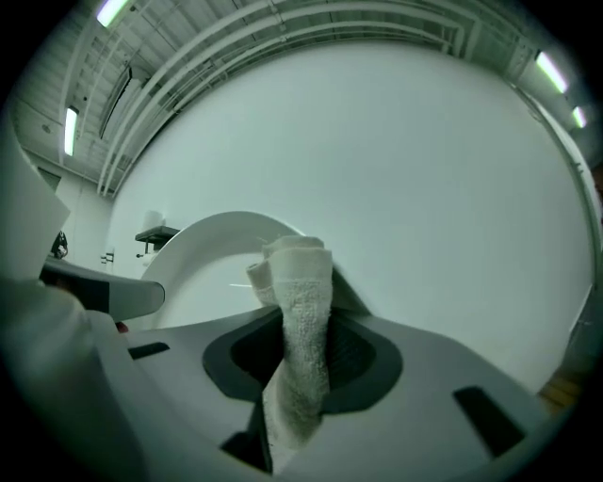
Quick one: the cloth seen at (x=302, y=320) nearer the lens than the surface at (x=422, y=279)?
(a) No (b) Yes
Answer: b
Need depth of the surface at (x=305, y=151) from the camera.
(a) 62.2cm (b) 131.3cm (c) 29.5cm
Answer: c
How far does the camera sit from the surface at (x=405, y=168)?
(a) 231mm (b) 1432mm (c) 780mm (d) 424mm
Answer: a
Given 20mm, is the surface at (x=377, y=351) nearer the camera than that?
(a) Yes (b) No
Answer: b
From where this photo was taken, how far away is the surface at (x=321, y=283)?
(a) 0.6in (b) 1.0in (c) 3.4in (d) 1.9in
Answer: c
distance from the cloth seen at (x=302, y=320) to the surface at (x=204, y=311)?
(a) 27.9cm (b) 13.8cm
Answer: b
